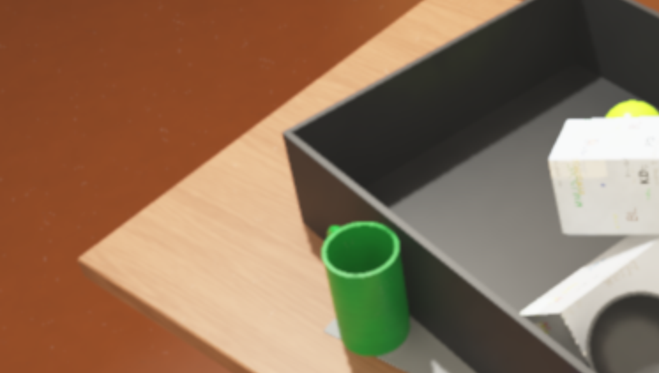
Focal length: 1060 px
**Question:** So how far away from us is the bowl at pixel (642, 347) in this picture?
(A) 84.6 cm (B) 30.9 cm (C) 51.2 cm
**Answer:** (A)

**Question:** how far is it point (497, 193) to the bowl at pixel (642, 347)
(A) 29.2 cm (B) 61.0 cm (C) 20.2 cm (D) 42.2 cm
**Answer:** (A)

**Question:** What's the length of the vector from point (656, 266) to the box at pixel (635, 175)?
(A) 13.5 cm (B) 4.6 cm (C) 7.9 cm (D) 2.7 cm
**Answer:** (C)

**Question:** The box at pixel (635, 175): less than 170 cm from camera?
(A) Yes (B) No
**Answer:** (A)

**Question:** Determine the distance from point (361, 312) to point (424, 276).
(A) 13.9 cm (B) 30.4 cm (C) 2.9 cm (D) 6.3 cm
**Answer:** (D)

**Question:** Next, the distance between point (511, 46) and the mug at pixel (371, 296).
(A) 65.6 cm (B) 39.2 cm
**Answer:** (B)

